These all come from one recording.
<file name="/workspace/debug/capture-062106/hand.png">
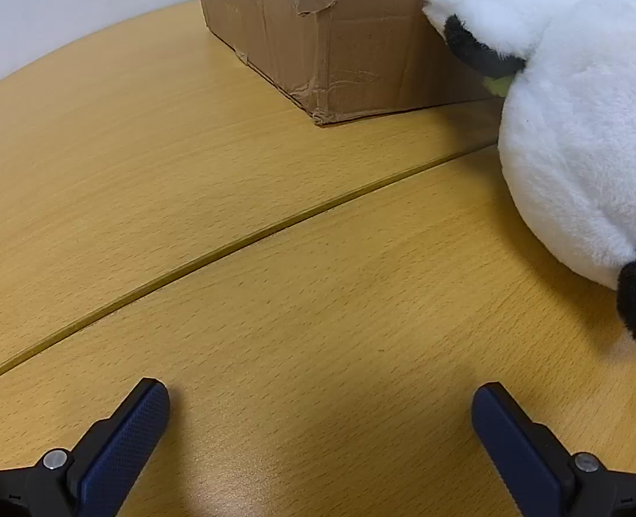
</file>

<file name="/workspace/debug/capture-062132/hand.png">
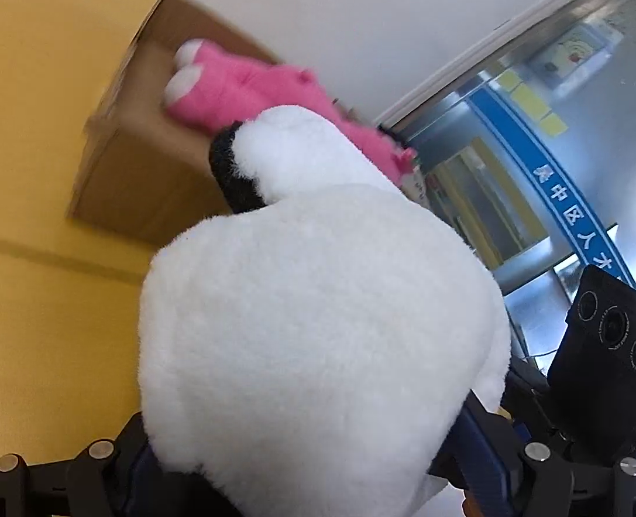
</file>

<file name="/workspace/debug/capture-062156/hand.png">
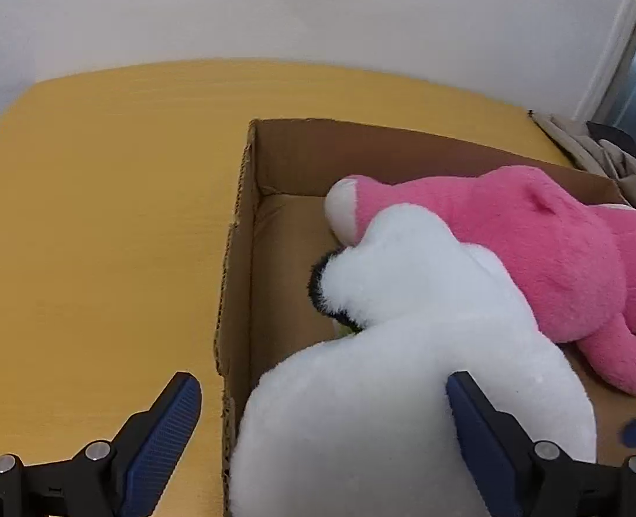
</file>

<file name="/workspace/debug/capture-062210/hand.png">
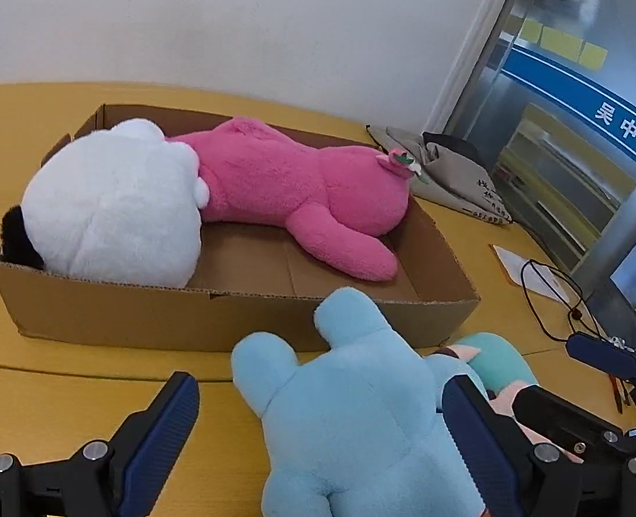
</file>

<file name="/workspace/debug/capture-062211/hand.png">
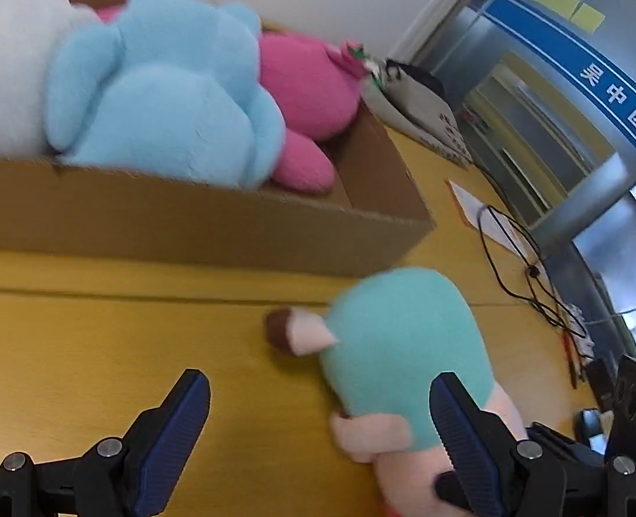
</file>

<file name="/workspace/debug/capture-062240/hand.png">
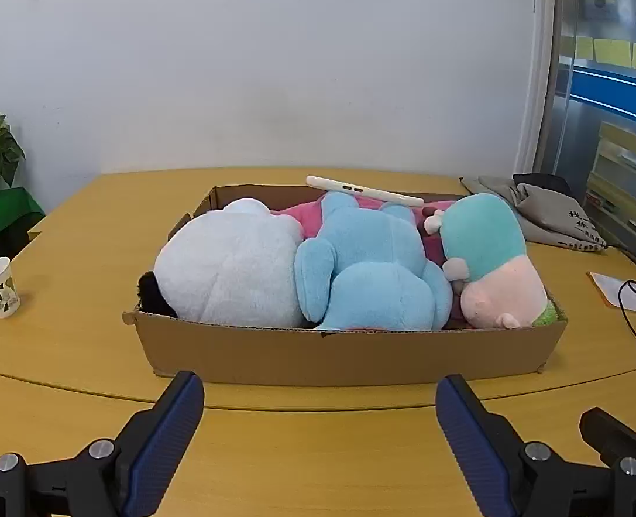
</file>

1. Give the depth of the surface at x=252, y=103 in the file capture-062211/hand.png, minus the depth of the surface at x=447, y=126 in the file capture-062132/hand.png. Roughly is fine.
-87 cm
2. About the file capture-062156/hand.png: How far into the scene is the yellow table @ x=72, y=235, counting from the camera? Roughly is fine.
27 cm
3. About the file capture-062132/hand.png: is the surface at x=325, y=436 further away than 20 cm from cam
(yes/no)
no
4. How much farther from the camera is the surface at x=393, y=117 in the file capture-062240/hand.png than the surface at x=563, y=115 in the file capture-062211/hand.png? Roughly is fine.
29 cm
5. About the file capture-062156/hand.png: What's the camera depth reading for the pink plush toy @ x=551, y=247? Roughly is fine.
20 cm
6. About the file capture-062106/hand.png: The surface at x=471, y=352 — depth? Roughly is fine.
12 cm
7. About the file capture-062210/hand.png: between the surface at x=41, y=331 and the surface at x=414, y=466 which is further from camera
the surface at x=41, y=331
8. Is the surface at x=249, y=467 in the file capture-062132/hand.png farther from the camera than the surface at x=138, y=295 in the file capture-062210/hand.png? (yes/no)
no
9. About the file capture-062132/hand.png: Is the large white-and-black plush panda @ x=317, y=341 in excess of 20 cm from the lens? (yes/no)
no
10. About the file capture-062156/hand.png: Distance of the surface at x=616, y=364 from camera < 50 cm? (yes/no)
yes
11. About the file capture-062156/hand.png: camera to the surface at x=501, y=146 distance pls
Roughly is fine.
51 cm
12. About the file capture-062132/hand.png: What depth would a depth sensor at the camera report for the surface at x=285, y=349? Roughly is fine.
8 cm
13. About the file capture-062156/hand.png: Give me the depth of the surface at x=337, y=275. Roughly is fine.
15 cm
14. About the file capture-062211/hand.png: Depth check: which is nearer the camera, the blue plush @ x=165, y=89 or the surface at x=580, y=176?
the blue plush @ x=165, y=89
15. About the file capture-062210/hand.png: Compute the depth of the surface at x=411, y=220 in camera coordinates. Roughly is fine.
47 cm
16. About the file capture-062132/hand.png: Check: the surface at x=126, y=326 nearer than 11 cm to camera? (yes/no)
no
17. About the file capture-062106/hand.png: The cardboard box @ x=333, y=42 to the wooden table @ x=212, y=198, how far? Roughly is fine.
10 cm
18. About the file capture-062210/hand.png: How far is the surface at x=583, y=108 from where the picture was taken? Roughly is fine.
65 cm
